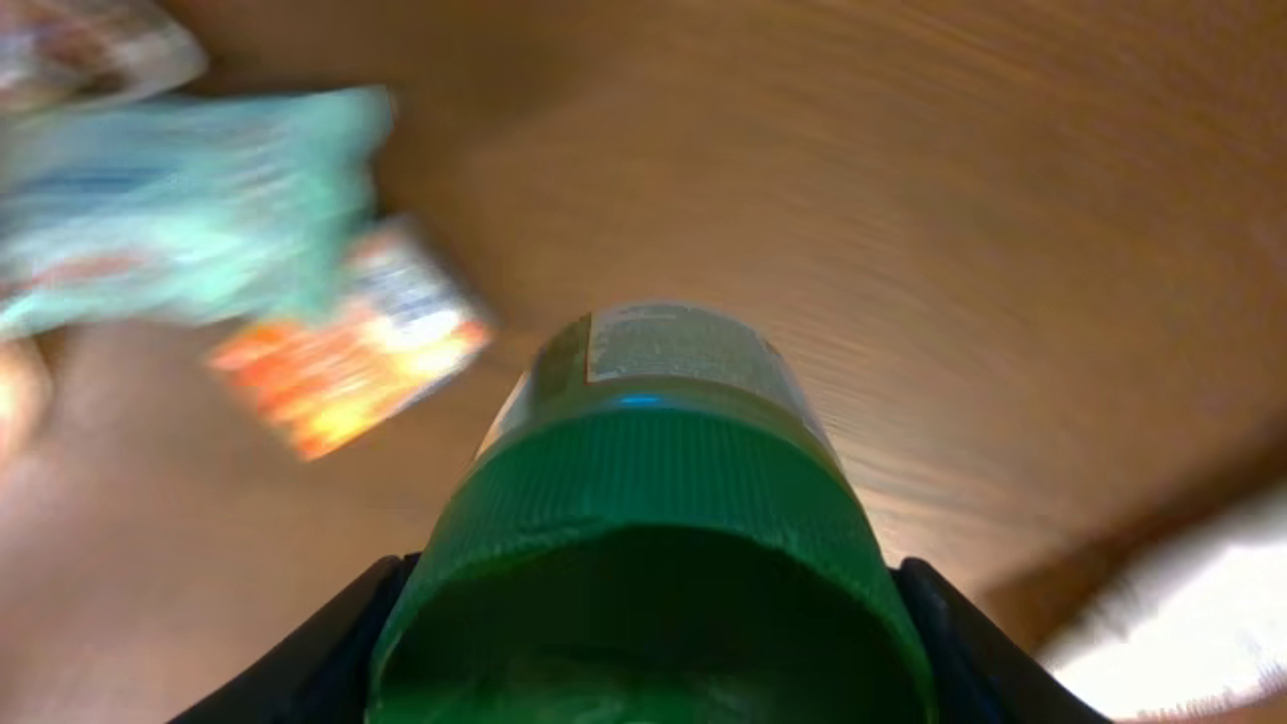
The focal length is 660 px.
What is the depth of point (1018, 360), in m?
0.268
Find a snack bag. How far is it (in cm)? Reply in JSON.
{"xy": [186, 202], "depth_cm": 19.2}
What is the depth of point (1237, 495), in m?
0.297
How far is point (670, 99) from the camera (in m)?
0.228
